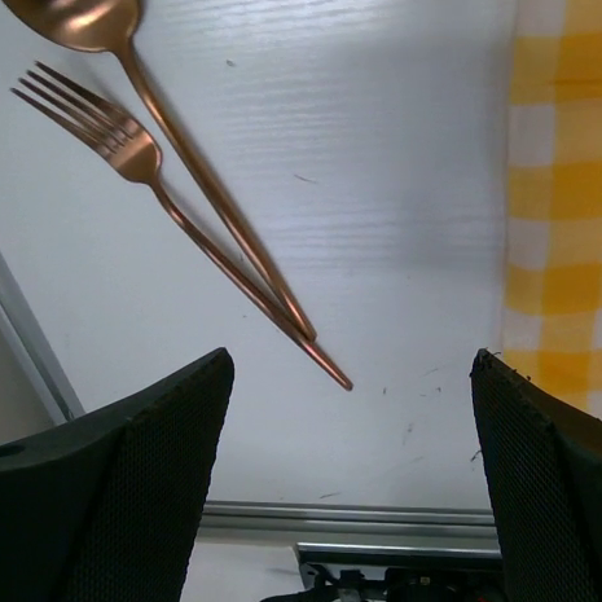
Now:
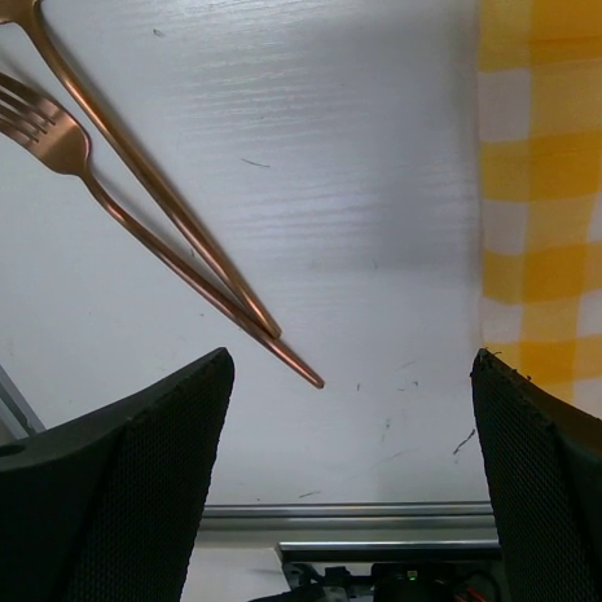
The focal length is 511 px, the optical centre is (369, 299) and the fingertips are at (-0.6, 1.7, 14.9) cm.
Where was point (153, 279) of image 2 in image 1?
[205, 281]
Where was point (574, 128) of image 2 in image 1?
[593, 157]
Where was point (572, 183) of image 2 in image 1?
[591, 205]
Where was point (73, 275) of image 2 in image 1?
[133, 274]
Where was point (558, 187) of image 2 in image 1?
[578, 208]
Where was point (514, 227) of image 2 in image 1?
[536, 244]
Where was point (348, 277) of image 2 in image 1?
[383, 286]
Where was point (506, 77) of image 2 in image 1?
[534, 110]
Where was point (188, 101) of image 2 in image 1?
[251, 122]
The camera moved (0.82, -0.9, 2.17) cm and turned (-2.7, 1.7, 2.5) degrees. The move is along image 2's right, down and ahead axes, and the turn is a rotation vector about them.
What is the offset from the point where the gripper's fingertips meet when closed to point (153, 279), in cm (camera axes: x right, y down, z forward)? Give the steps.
Same point in image 1: (205, 281)
Lens distortion: small
Without the rotation = (205, 281) rotated by (2.7, -1.7, -2.5) degrees = (187, 264)
Shift in x = 187 − 153 = 34 px
Pixels from centre = 187 − 369 = -182 px
Depth = (focal length × move right − pixels from centre × move ahead) / shift = (511 × 0.82 − (-182) × 2.17) / 34 = (419.02 − (-394.94)) / 34 = 813.96 / 34 = 23.9 cm
Right of the camera = (x − centre x) × depth / focal length = (153 − 369) × 23.9 / 511 = -10.1 cm
Down from the camera = (y − centre y) × depth / focal length = (279 − 299) × 23.9 / 511 = -0.9 cm
Offset = (right, down, depth) − fingertips = (-10.1, -0.9, 23.9) − (-0.6, 1.7, 14.9) = (-9.5, -2.6, 9.0) cm
Would the fingertips close on that exact spot? no
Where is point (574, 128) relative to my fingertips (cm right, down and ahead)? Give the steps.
Same point in image 1: (593, 157)
Lens distortion: small
Without the rotation = (593, 157) rotated by (2.7, -1.7, -2.5) degrees = (571, 123)
Shift in y = 123 − 128 = -5 px, too small to triangulate
Depth by eye ≈ 18.0 cm
Right of the camera = (x − centre x) × depth / focal length = (574 − 369) × 18.0 / 511 = 7.2 cm
Down from the camera = (y − centre y) × depth / focal length = (128 − 299) × 18.0 / 511 = -6.0 cm
Offset = (right, down, depth) − fingertips = (7.2, -6.0, 18.0) − (-0.6, 1.7, 14.9) = (7.8, -7.7, 3.1) cm
Would the fingertips close on that exact spot? no
